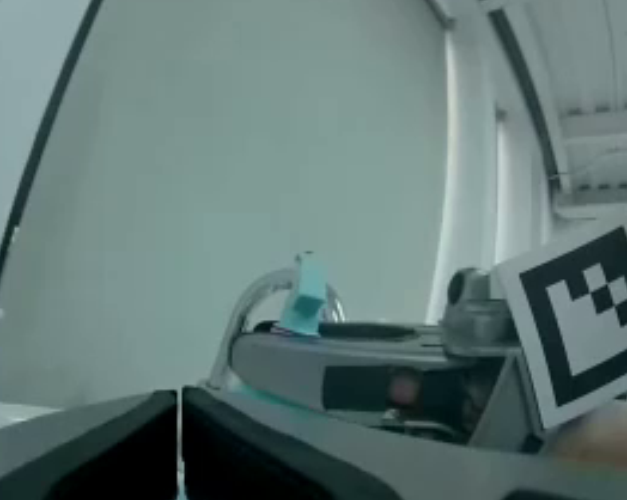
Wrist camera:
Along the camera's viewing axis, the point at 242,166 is 73.2 cm out.
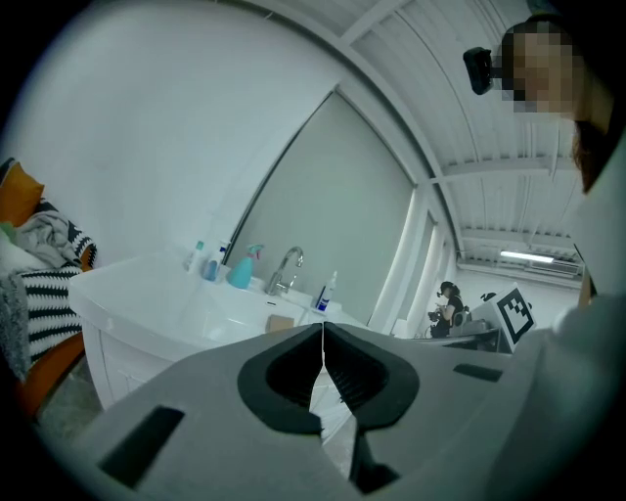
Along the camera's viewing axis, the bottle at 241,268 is 56.2 cm out.
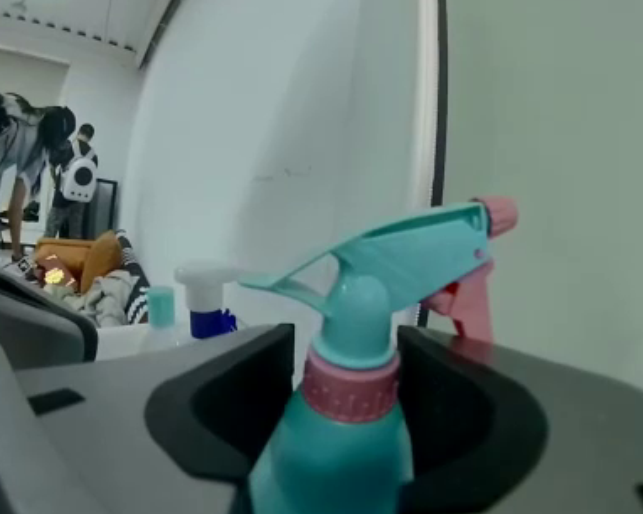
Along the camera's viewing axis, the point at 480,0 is 21.9 cm out.
